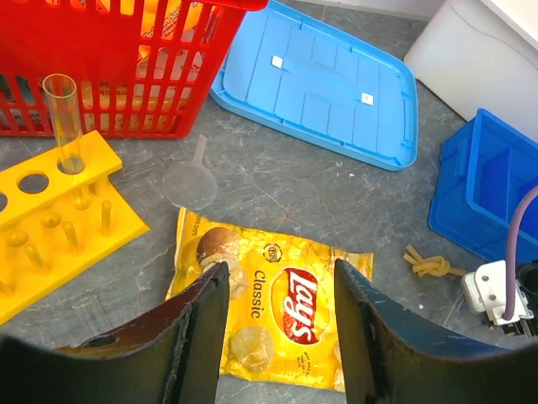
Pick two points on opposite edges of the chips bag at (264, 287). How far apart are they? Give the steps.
Actual size ≈ 16.1 cm
Edges: (243, 377), (277, 234)
Apparent size = √((277 - 243)² + (377 - 234)²) = 147 px
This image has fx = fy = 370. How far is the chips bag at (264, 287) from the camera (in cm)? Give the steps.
Distance = focal length · actual size / apparent size = 370 · 16.1 / 147 = 40.5 cm
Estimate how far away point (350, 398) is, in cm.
11.3
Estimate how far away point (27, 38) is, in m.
0.268
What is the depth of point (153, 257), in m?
0.393
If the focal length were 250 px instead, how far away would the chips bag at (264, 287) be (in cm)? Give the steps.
Distance = focal length · actual size / apparent size = 250 · 16.1 / 147 = 27.4 cm
